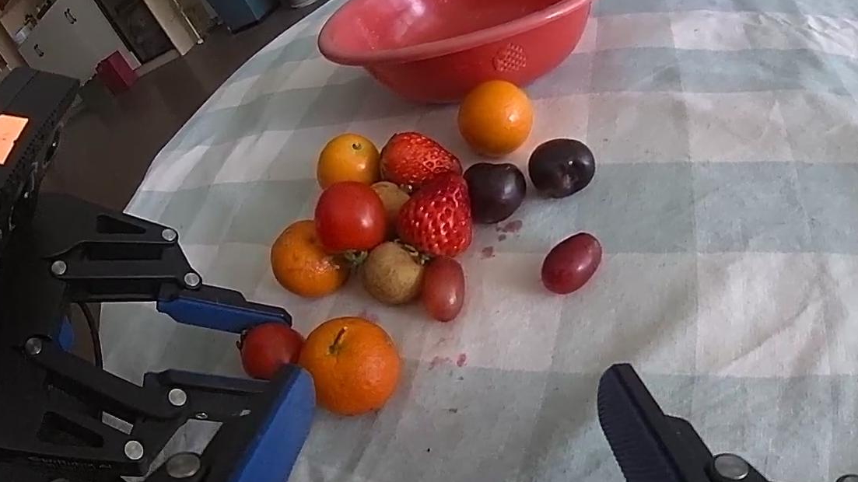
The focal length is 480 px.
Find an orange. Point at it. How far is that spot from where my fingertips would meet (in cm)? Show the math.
Where the fingertips would meet: at (457, 378), depth ≈ 12.9 cm
Orange: at (349, 358), depth ≈ 16.4 cm
Forward = object depth − fingertip depth = 16.4 − 12.9 = 3.5 cm
Right of the fingertips ≈ -3.8 cm
Down from the fingertips ≈ 0.3 cm
Straight-line distance = √(forward² + right² + down²) = √(3.5² + (-3.8)² + 0.3²) = 5.2 cm
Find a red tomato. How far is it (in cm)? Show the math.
Pixel: (349, 217)
Opposite edges: (313, 219), (385, 213)
Span in the image = √((385 − 313)² + (219 − 213)²) = 72 px
Real span ≈ 3.1 cm
Depth = focal length × real span ÷ span in the image = 480 × 3.1 ÷ 72 = 20.7 cm
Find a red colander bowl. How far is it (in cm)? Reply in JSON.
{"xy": [457, 20], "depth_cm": 34.9}
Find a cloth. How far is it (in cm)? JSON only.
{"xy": [807, 207], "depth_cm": 16.7}
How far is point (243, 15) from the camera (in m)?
2.208
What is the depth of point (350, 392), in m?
0.163
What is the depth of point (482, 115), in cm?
22.8
